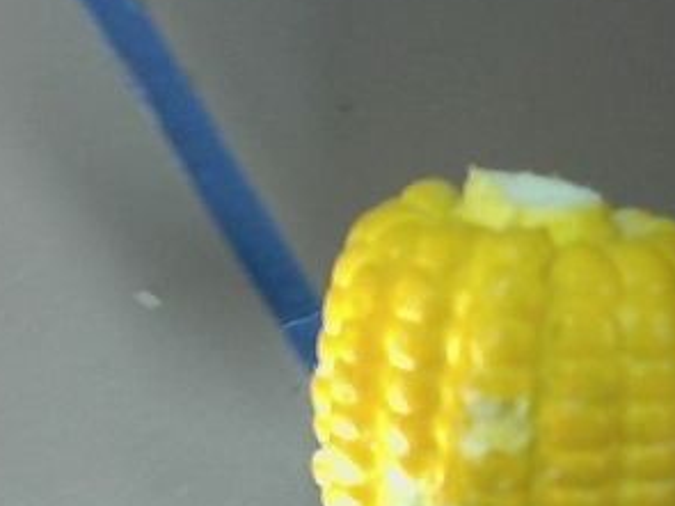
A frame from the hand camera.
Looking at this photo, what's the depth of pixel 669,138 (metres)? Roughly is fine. 0.19 m.
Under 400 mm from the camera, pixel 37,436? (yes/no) Yes.
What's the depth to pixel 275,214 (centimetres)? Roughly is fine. 21 cm.
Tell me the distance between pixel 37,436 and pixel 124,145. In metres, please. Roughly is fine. 0.06 m.
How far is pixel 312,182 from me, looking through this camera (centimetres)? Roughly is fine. 20 cm.
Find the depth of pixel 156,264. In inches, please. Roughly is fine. 8 in.
